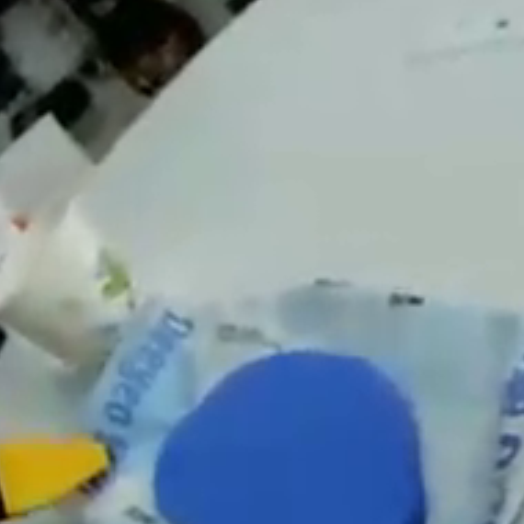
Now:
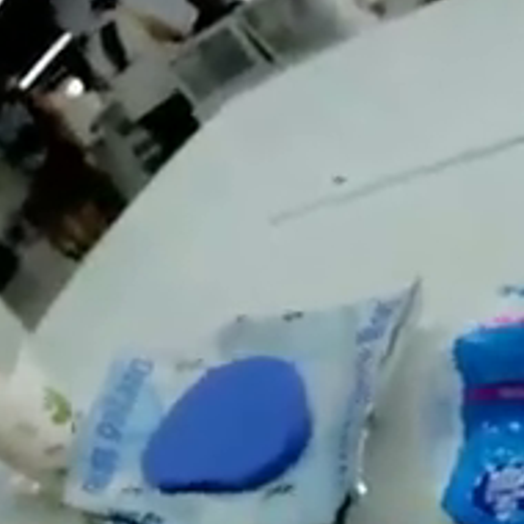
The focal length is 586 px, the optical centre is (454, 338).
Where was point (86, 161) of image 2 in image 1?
[165, 0]
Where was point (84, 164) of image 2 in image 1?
[162, 2]
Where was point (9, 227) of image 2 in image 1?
[81, 63]
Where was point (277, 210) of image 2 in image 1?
[410, 51]
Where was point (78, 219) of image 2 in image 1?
[156, 54]
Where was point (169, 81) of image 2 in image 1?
out of view
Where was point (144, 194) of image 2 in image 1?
[234, 27]
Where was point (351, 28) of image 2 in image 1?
out of view
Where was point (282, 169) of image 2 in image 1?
[413, 7]
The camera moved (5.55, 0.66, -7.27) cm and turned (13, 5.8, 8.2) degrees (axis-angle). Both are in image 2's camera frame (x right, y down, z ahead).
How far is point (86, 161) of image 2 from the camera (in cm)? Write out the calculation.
Same point in image 1: (165, 0)
Lens distortion: too large to triangulate
Depth ≈ 329.8 cm
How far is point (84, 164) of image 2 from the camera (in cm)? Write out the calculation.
Same point in image 1: (162, 2)
Lens distortion: too large to triangulate
Depth ≈ 329.6 cm
